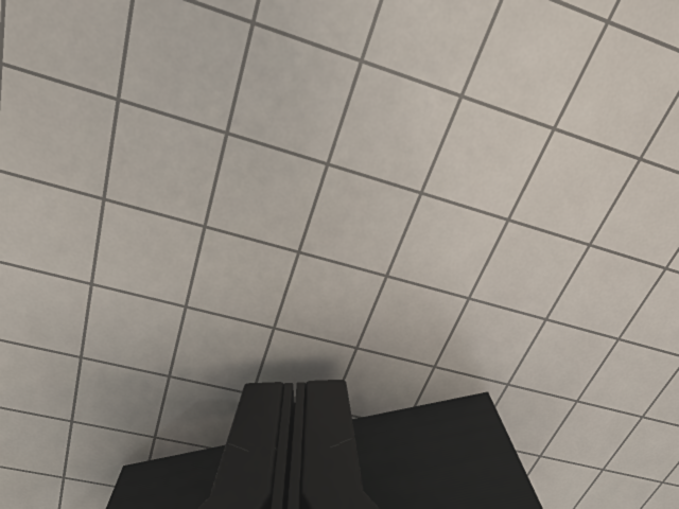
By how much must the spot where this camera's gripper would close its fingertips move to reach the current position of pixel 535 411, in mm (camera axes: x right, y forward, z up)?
(64, 21, -8)

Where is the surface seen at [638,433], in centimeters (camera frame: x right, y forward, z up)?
(8.6, 14.6, -5.1)

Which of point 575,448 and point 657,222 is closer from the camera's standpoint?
point 657,222

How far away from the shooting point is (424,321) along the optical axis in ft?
0.411

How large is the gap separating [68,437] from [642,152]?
15.7 cm

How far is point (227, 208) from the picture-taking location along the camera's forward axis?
0.360 ft

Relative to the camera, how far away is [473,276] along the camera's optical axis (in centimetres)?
12.0

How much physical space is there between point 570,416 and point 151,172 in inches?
4.96

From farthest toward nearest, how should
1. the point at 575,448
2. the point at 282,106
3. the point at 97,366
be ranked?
the point at 575,448
the point at 97,366
the point at 282,106

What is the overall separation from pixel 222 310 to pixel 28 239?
0.044 metres

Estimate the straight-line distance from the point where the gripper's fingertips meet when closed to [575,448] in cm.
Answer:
8.6

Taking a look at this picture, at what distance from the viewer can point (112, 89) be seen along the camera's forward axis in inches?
3.86

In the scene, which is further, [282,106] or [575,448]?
[575,448]

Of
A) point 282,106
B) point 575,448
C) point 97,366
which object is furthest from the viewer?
point 575,448

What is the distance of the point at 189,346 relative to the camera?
0.409ft

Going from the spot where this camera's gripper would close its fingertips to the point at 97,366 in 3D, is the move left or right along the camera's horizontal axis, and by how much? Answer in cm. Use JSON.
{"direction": "left", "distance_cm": 5.0}

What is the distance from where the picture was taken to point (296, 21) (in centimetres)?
9.5

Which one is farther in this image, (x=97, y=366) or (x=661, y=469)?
(x=661, y=469)

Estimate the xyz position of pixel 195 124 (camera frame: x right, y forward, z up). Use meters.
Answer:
(-0.029, 0.102, 0.026)

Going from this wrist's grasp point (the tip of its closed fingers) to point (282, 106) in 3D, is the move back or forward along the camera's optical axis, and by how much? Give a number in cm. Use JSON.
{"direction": "back", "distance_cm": 1.9}

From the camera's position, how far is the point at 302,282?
0.119 meters

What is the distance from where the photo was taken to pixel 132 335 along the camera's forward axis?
0.122 m

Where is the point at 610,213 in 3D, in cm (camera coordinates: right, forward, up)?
(6.2, 11.5, 0.9)

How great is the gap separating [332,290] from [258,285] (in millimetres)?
17

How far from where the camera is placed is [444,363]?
131 millimetres

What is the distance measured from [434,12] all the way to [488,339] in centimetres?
7.8

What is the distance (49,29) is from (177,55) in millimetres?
23
